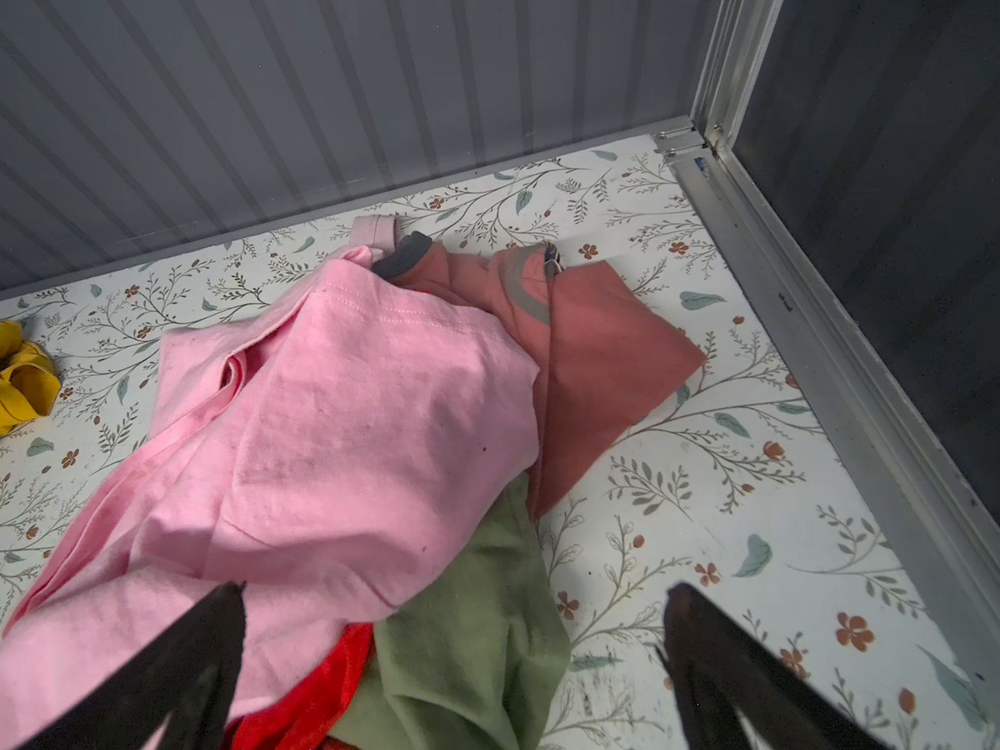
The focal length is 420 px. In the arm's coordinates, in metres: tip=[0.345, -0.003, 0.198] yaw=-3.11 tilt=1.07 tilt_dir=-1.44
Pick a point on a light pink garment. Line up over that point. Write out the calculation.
Light pink garment: pixel (337, 446)
Going straight down, the gripper lands at: (500, 637)
Gap right in the image ≈ -0.068 m
Gap up in the image ≈ 0.072 m
Image right, in the arm's axes = (cos(yaw), sin(yaw)) = (cos(-3.11), sin(-3.11)) = (-1.000, -0.032)
Image up, in the arm's axes = (-sin(yaw), cos(yaw)) = (0.032, -1.000)
Move = gap right × image right + gap up × image up = -0.068 × (-1.000, -0.032) + 0.072 × (0.032, -1.000) = (0.070, -0.070) m
New position = tip + move = (0.345, -0.003) + (0.070, -0.070) = (0.415, -0.073) m
Length of the move = √(0.070² + (-0.070)²) = 0.099 m
Lined up before the move (within 0.02 m)? 0.099 ≥ 0.02, so no
